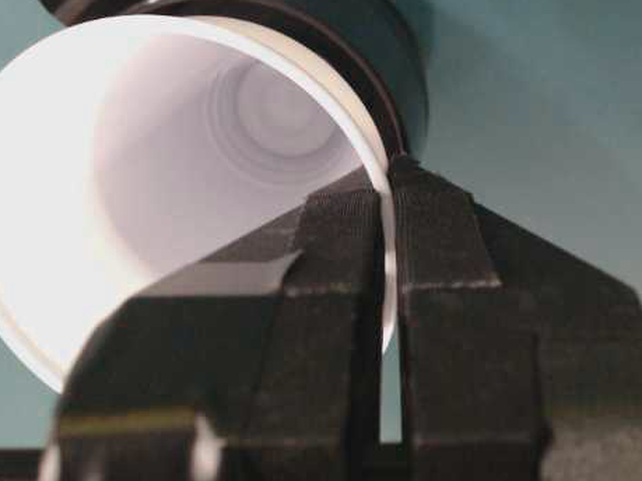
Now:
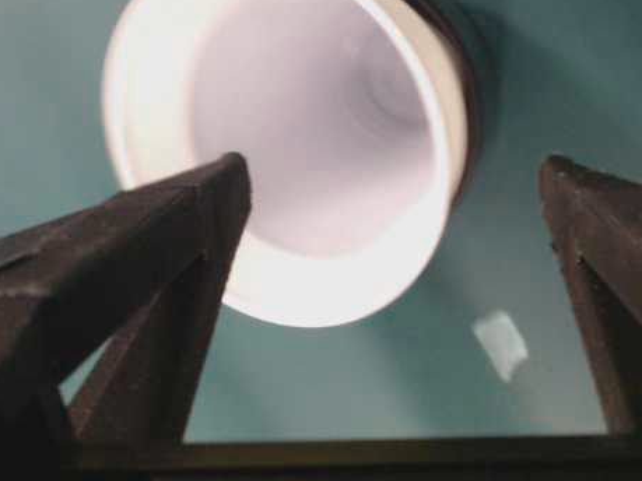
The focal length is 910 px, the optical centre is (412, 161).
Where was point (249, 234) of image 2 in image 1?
hidden
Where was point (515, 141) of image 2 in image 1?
[447, 130]
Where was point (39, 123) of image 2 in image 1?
out of view
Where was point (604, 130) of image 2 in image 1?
[544, 113]
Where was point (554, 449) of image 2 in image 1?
on the gripper
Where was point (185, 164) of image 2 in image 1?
[76, 235]
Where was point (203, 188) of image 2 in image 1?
on the gripper
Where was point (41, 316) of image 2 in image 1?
on the gripper
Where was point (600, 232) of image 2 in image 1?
on the gripper
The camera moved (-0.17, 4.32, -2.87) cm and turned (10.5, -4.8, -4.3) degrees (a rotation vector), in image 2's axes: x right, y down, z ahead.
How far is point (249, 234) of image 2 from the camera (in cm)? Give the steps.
Same point in image 1: hidden, so can't triangulate
Depth ≈ 21.6 cm
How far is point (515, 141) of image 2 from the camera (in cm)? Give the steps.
Same point in image 1: (447, 130)
Lens distortion: small
Without the rotation = (447, 130) rotated by (-10.5, 4.8, 4.3) degrees = (521, 304)
Shift in y = 304 − 141 = 163 px
Pixels from centre = 304 − 161 = 143 px
Depth = (focal length × move down − pixels from centre × move ahead) ÷ shift = (910 × 4.32 − 143 × (-2.87)) ÷ 163 = (3931.2 − (-410.41)) ÷ 163 = 4341.61 ÷ 163 = 26.6 cm
